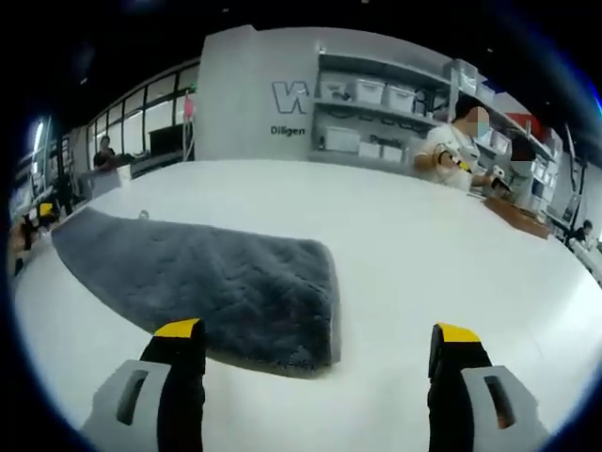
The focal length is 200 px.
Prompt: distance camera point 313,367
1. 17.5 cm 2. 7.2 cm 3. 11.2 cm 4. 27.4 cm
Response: 3.

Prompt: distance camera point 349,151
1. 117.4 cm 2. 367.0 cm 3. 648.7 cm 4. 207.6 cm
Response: 4.

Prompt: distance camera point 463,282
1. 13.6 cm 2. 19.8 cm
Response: 2.

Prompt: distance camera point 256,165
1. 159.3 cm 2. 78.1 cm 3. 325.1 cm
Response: 2.

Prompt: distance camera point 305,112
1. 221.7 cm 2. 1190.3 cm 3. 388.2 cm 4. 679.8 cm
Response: 1.

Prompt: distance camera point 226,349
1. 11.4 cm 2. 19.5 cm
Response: 1.

